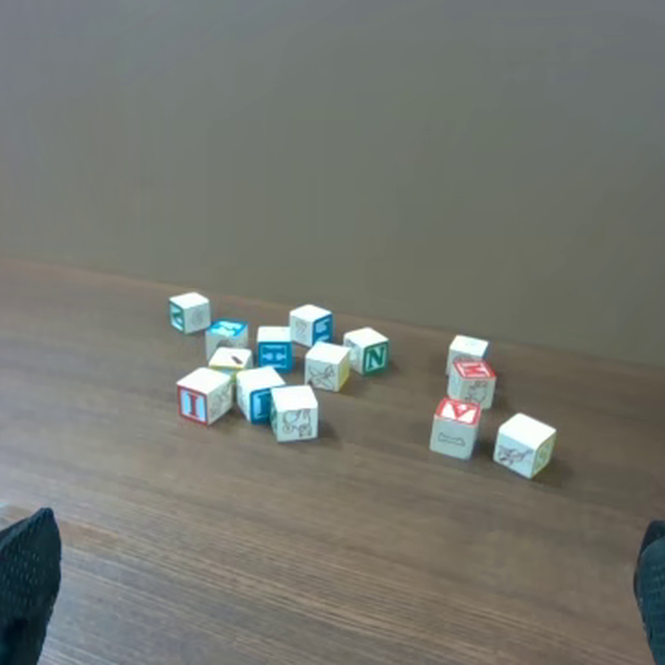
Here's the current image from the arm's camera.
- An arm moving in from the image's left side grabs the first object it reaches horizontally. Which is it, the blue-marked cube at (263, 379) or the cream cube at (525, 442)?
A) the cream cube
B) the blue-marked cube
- B)
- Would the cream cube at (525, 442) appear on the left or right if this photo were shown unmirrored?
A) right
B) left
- A)
